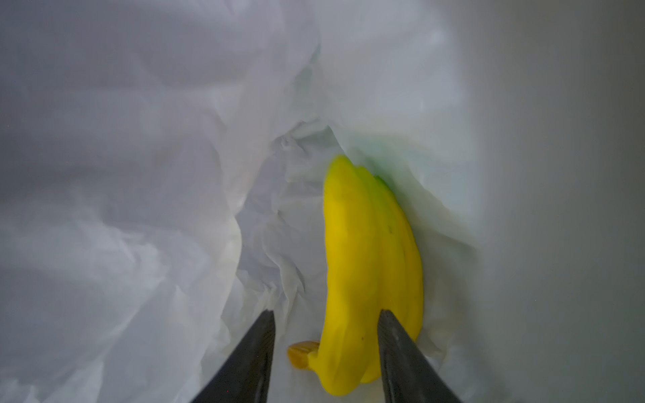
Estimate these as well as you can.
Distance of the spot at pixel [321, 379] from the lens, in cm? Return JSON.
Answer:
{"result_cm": 12.0}
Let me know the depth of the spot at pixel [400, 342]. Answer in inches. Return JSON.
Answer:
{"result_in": 2.9}
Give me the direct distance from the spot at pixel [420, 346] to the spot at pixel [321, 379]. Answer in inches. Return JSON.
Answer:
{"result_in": 2.9}
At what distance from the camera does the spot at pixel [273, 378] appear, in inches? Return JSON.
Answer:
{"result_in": 7.5}
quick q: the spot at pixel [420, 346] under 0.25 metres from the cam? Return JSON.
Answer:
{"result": true}
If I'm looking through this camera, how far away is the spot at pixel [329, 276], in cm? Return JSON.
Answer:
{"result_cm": 12.2}
